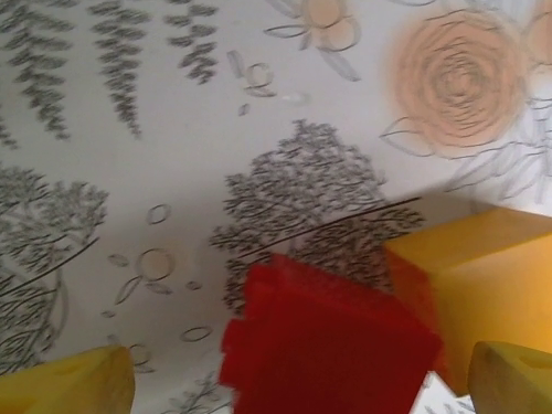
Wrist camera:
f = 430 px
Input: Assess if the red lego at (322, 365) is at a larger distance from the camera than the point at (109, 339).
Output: No.
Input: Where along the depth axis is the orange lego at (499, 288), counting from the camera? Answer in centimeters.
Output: 9.7 centimeters.
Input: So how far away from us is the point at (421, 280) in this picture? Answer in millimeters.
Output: 102 millimeters.
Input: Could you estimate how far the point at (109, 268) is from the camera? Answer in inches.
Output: 4.6 inches.
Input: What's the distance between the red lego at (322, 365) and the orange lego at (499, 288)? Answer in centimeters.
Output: 4.5 centimeters.
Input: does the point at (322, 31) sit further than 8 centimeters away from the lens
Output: Yes.
